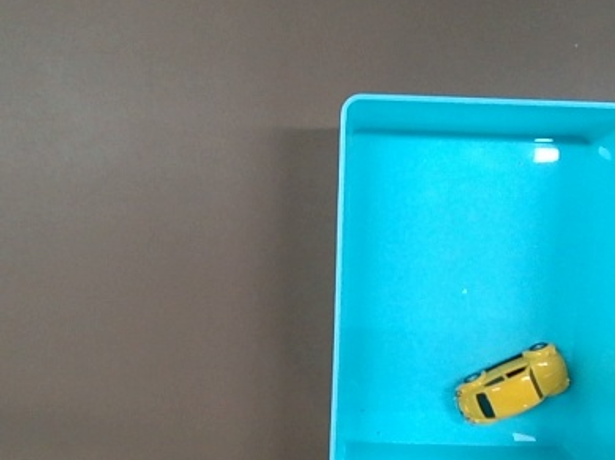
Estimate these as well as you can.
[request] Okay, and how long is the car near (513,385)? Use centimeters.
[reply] Estimated 10.3 cm.
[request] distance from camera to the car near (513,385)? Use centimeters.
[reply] Depth: 54.7 cm.
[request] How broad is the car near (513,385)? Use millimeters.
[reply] Something like 47 mm.
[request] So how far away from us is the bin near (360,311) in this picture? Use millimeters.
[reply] Its depth is about 583 mm.
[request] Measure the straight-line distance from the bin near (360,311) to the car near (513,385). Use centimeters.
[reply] roughly 15.5 cm
